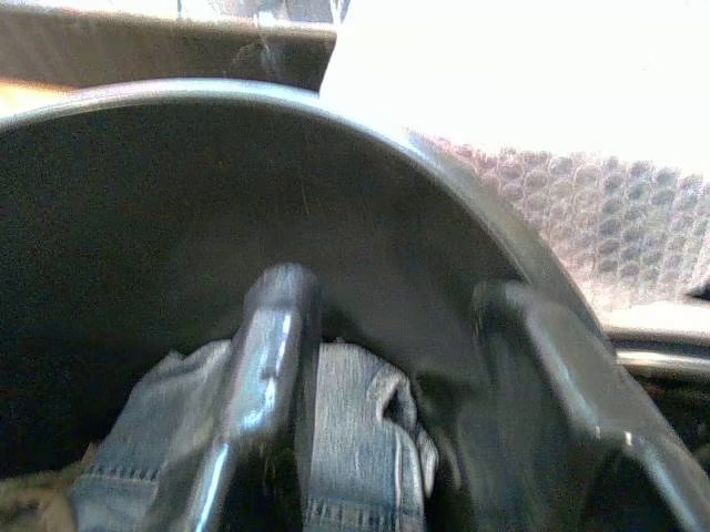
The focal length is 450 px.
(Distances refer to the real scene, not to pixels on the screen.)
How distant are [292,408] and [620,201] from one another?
0.162 meters

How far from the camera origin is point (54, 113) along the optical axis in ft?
0.607

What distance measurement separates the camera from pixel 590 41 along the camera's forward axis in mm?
138

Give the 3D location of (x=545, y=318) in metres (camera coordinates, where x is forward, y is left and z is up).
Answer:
(0.073, -0.030, -0.009)

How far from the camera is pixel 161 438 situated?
10.81 inches

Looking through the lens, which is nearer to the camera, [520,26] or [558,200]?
[520,26]

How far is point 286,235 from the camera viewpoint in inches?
8.48

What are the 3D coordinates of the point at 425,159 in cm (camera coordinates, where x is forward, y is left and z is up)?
(14.0, -2.1, 3.3)

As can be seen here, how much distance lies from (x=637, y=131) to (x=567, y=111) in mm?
24

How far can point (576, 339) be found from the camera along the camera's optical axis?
69 mm

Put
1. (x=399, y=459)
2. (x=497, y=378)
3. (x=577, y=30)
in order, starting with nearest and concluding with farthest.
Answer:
(x=497, y=378) → (x=577, y=30) → (x=399, y=459)

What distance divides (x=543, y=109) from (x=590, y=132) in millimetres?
18

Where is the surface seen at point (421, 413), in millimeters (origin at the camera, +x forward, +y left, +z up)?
(256, -35, -84)

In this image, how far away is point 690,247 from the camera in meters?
0.185

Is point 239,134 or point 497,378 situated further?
point 239,134

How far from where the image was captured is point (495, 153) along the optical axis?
0.167 m

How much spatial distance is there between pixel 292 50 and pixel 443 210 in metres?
0.327

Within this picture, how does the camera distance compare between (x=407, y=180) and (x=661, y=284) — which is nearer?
(x=407, y=180)

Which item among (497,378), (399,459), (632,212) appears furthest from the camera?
(399,459)

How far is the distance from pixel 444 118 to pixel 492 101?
18mm

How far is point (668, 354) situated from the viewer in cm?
22.9

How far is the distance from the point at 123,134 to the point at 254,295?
15.0 cm

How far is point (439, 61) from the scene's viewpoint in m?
0.157
